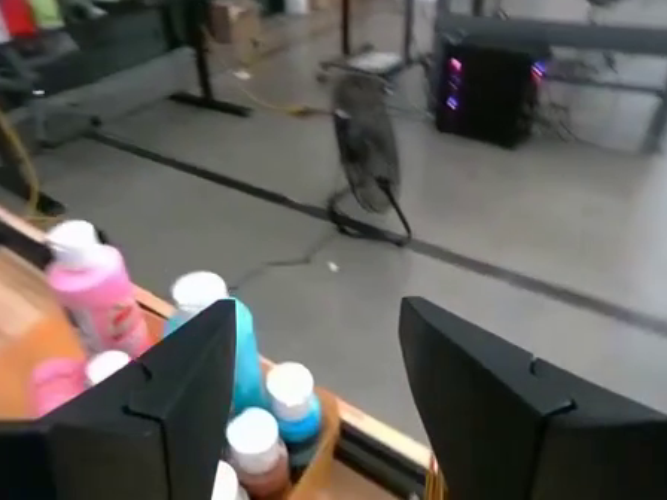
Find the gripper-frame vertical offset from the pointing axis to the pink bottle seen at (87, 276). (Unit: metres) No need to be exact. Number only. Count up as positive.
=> -0.08
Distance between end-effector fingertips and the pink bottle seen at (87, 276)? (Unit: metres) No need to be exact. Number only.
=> 0.25
